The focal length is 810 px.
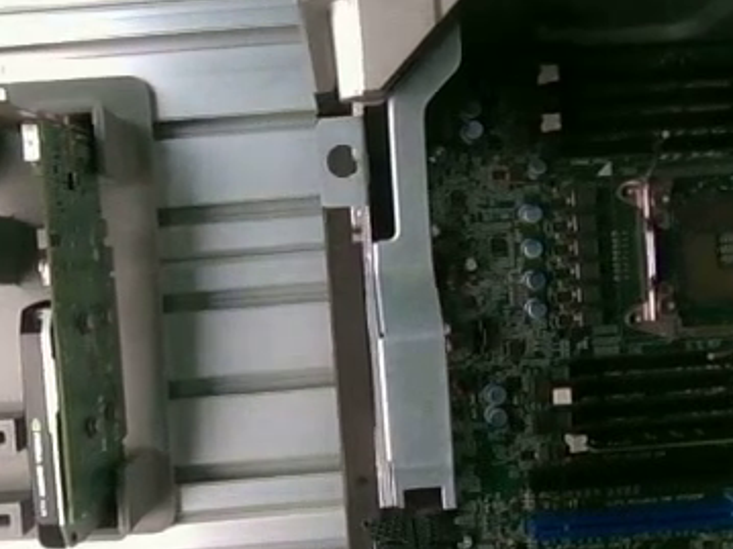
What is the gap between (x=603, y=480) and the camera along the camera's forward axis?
35.2 centimetres

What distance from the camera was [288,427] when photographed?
14.54 inches

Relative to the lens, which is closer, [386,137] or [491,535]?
[386,137]

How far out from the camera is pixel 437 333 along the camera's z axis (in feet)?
0.66

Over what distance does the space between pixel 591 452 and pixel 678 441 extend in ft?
0.12

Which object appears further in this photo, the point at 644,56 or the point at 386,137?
the point at 644,56

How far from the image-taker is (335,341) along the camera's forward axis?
0.35 meters

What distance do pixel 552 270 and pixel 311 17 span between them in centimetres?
17.4

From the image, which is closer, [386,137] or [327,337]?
[386,137]

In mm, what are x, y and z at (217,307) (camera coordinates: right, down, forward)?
(-68, 15, 371)

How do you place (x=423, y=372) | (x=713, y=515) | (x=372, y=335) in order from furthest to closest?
(x=713, y=515) → (x=372, y=335) → (x=423, y=372)

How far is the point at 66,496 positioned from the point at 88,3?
0.729 ft

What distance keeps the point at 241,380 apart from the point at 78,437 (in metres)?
0.09

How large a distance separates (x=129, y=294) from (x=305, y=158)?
10.1 cm

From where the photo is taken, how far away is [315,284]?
37.0 centimetres

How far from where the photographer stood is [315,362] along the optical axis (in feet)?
1.21

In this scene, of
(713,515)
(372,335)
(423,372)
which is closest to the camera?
(423,372)

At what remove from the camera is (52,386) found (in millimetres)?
288

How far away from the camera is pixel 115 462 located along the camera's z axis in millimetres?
337

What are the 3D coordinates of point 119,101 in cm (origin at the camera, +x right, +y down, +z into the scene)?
(-11.2, -7.8, 36.6)

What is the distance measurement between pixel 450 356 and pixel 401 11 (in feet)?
0.59

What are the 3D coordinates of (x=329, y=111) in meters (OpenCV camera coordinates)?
(-0.016, -0.069, 0.345)

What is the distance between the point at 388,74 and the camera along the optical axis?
20.6 cm
